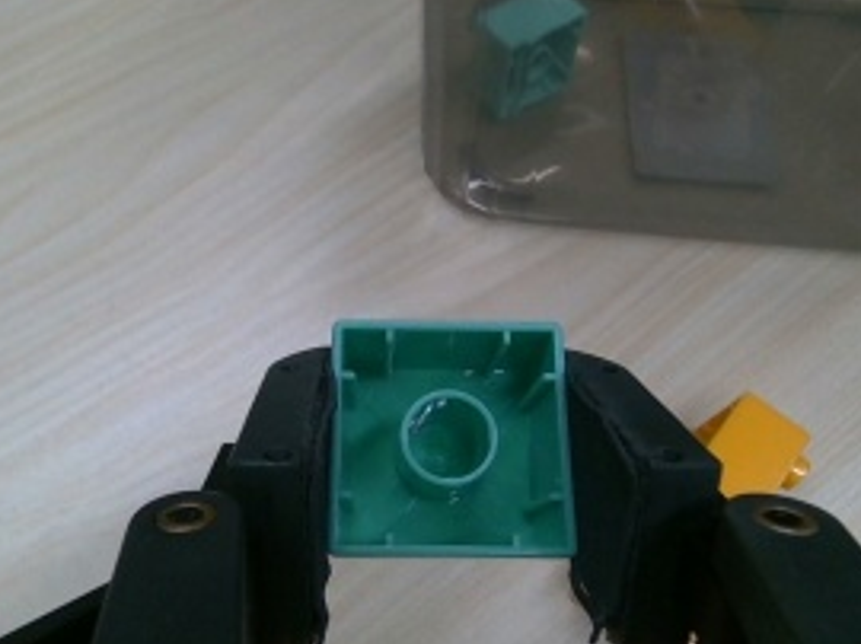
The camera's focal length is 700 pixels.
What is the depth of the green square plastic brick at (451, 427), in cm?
9.7
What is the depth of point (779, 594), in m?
0.060
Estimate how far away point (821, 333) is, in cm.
22.1
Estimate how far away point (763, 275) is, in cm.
22.9
